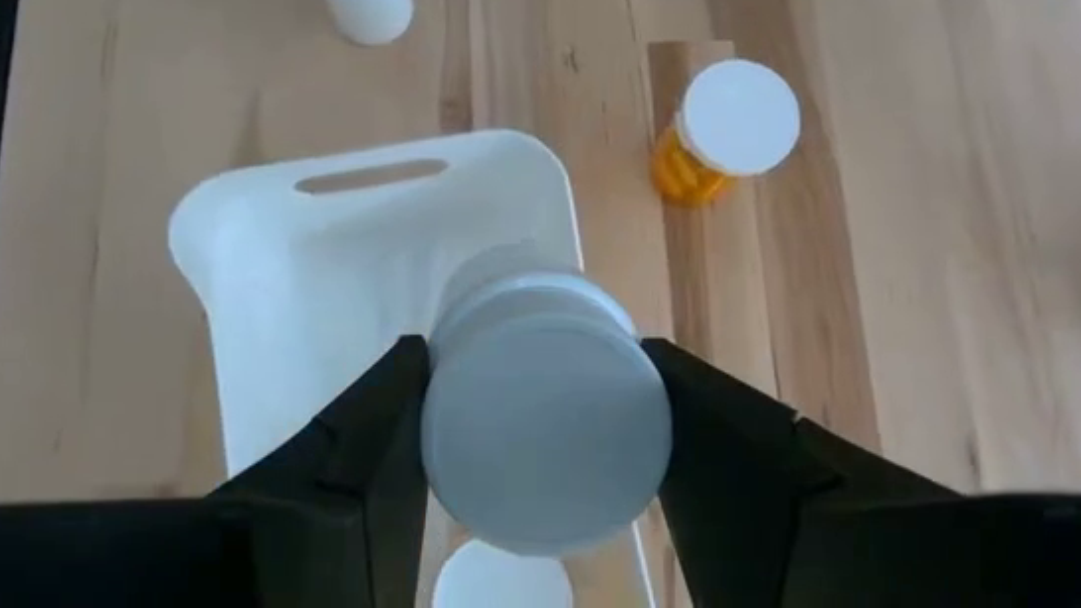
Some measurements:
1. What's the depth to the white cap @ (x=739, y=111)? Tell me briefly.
Roughly 9.6 inches from the viewpoint.
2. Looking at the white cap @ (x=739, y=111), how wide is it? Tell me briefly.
Around 1.8 inches across.
